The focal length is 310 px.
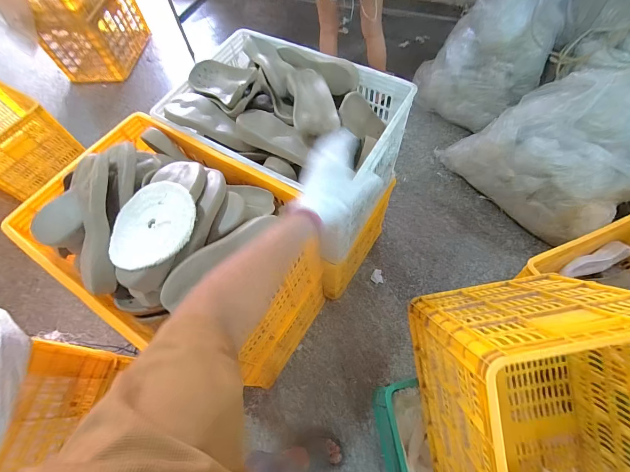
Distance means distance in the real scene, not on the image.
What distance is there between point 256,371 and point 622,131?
5.192 ft

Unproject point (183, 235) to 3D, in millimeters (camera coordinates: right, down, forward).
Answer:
(-250, -1, 587)

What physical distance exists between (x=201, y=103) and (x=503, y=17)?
60.85 inches

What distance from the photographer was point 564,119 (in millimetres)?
1283

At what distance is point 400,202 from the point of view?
1707 mm

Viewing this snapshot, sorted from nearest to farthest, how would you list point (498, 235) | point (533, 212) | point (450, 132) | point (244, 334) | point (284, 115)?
point (244, 334) → point (284, 115) → point (533, 212) → point (498, 235) → point (450, 132)

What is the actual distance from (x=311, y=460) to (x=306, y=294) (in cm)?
66.8

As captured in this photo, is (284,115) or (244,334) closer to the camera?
(244,334)

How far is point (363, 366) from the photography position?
4.368ft

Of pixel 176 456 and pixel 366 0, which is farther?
pixel 366 0

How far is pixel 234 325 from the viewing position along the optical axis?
0.339 m

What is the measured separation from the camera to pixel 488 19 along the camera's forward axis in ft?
5.197

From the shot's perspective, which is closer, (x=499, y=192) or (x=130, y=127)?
(x=130, y=127)

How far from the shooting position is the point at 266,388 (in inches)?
50.14

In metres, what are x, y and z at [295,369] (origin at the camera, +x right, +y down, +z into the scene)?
(-0.083, 0.571, 1.325)

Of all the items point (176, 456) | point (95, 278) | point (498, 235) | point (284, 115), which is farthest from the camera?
point (498, 235)

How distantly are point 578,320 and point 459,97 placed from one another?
1.574 m

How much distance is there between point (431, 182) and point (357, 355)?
1020mm

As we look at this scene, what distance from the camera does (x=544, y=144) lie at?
51.68 inches

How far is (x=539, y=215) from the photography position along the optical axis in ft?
4.596

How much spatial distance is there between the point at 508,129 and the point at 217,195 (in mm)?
1371

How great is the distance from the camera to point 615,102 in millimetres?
1174

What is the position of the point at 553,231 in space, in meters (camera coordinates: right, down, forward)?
(1.071, -0.020, 1.400)
